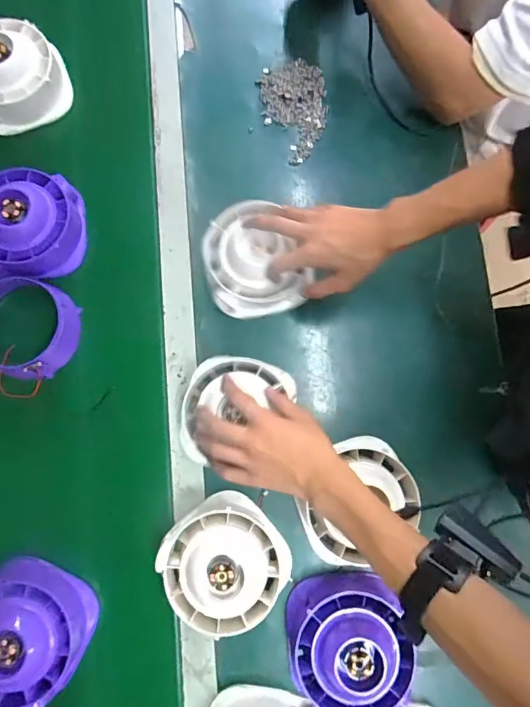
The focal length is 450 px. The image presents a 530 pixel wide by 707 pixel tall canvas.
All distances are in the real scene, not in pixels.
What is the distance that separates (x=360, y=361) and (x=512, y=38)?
0.402 meters

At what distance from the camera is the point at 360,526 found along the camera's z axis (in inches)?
15.41

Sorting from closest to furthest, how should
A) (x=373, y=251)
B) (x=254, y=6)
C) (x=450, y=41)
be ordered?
(x=373, y=251)
(x=450, y=41)
(x=254, y=6)

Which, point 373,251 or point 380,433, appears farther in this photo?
point 380,433

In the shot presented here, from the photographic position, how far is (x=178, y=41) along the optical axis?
25.51 inches

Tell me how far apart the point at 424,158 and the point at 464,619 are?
22.33 inches

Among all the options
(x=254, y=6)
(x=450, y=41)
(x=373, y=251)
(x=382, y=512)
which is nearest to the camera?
(x=382, y=512)

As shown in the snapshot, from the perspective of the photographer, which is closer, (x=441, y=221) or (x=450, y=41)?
(x=441, y=221)

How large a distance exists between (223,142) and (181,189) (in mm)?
93

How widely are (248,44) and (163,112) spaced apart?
167 mm

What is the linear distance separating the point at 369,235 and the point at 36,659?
22.40 inches

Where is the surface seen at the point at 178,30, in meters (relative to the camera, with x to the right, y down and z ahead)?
(-0.127, -0.475, 0.655)

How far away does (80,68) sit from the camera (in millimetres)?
942

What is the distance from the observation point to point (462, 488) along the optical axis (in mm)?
534

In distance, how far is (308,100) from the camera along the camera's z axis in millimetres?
632

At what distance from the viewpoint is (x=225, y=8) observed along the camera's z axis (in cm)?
67.2

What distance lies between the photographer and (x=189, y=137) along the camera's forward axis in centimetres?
61.9

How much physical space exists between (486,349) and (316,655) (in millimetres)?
401

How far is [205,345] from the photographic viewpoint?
588 millimetres

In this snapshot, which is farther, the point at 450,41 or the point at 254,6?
the point at 254,6

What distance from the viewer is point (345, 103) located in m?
0.636

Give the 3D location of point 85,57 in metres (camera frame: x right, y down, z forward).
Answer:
(-0.376, -0.621, 0.929)

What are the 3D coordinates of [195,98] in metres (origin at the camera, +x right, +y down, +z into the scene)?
(-0.099, -0.362, 0.633)
